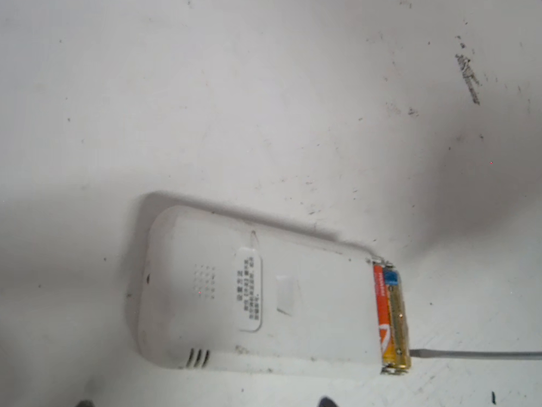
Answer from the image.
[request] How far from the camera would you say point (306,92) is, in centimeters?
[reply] 21.4 centimeters.
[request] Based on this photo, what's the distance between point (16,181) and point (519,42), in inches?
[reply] 19.6 inches.
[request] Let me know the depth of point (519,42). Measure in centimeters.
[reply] 44.2 centimeters.
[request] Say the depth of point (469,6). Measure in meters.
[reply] 0.395 meters.
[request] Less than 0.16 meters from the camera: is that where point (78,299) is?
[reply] Yep.
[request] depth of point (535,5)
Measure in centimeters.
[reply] 51.6 centimeters.
